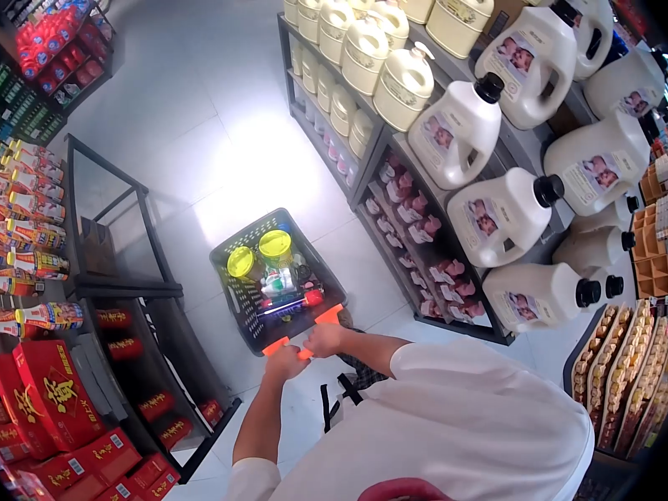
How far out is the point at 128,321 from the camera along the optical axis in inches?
32.62

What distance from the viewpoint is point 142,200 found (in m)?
1.342

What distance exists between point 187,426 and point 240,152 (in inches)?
63.64

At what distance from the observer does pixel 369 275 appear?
1489 mm

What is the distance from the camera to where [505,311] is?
0.583 metres

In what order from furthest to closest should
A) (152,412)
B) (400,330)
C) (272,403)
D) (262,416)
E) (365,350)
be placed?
(400,330) > (152,412) > (365,350) > (272,403) > (262,416)

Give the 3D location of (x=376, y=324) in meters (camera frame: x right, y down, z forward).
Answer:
(0.248, 0.420, 1.425)

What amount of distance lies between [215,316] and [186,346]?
27.0 centimetres

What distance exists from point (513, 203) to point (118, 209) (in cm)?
210.4

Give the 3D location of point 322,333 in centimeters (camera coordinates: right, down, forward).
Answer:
(-2.5, 20.0, 60.1)

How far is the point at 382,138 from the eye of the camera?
78.4cm

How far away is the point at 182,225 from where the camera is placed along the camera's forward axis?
147.3 centimetres

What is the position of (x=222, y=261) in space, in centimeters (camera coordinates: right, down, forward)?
(-46.9, 5.2, 102.0)

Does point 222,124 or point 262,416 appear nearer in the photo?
point 262,416

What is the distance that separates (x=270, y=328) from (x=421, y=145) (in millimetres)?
869

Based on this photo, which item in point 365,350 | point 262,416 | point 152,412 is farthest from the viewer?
point 152,412

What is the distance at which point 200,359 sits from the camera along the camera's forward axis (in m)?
1.256

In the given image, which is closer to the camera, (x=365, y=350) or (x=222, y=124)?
(x=365, y=350)

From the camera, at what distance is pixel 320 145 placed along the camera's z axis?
1.475 meters

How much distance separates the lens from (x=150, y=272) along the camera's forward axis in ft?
4.243

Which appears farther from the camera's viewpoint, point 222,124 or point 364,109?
point 222,124

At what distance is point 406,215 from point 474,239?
412 mm

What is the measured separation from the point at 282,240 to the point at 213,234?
26.43 inches
